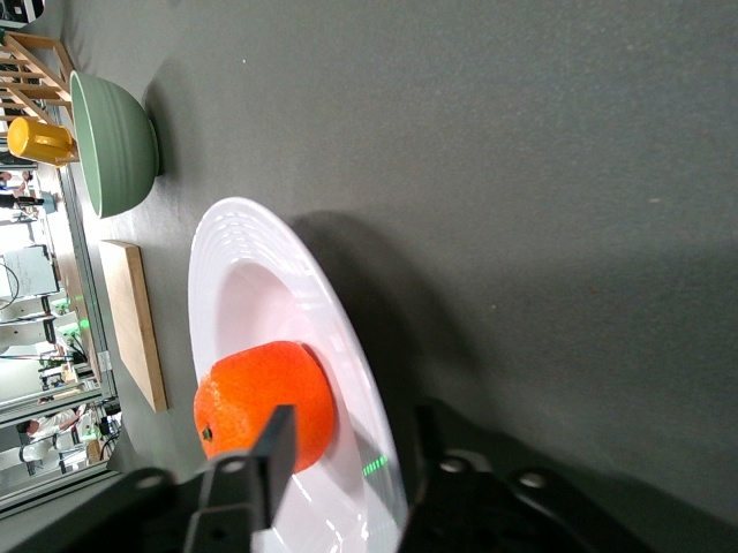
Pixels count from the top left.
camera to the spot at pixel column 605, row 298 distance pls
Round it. It's roughly 11cm from the lens.
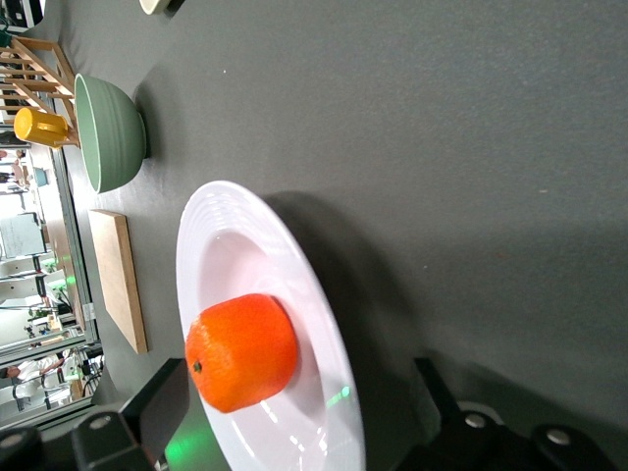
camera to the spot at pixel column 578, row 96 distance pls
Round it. It's roughly 10cm from the lens.
